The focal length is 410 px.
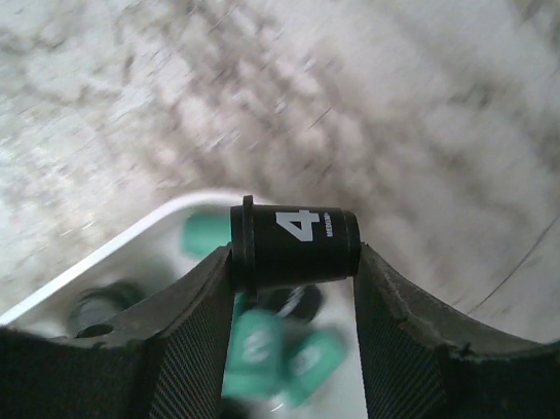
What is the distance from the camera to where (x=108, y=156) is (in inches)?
10.23

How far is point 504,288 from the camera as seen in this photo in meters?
0.267

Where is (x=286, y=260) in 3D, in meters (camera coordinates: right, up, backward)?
(0.002, -0.018, -0.141)

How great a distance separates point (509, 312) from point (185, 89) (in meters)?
0.262

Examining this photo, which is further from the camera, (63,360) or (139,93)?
(139,93)

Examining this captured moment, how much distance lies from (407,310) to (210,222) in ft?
0.545

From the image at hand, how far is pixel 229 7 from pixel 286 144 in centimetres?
9.2

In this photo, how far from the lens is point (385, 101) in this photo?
25.7 cm

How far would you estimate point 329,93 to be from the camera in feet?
0.841

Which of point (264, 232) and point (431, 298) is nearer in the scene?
point (431, 298)

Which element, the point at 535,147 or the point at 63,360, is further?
the point at 535,147

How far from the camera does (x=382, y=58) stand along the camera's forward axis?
0.834 feet

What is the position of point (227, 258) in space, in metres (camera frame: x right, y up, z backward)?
(-0.017, -0.016, -0.132)

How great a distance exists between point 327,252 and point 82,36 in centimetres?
21.5

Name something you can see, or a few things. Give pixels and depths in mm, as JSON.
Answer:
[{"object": "black capsule", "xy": [294, 251], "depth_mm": 141}]

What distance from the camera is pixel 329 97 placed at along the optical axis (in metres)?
0.256

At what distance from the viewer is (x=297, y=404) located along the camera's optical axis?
0.239 metres

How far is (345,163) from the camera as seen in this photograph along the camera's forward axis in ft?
0.853
